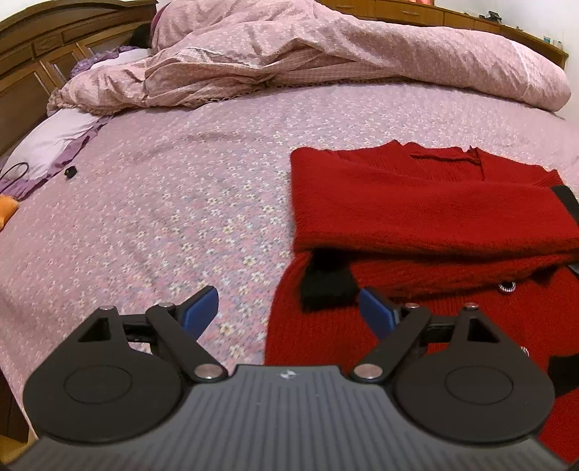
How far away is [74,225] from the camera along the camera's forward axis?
12.05 inches

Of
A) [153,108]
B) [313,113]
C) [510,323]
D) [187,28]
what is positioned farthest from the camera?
[187,28]

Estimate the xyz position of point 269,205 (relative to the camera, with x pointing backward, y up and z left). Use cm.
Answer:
(-29.7, 2.6, 2.2)

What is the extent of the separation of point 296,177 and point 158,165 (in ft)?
0.831

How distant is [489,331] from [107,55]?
1.575m

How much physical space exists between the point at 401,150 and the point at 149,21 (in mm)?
1762

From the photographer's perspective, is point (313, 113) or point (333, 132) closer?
point (333, 132)

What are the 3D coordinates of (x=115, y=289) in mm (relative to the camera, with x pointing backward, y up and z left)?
(-228, -61, 175)

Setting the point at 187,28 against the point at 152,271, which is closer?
the point at 152,271

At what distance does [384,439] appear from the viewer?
0.124ft

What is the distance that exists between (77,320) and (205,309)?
0.213 meters

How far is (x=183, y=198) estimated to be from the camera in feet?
1.052

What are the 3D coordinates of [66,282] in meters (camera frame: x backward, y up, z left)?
(-0.235, -0.063, 0.264)

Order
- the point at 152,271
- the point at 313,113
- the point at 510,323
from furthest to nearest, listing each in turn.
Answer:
the point at 313,113 → the point at 152,271 → the point at 510,323

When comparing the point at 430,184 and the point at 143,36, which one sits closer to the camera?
the point at 430,184

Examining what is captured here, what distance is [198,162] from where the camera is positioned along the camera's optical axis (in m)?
0.383

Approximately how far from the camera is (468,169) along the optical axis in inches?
12.29

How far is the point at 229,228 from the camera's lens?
10.87 inches

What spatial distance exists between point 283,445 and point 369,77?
70.9 centimetres

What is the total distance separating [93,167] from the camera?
42.7 cm

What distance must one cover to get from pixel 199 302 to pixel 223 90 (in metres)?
0.591

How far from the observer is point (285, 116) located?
475 millimetres

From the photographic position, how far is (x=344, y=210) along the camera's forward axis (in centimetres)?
22.7
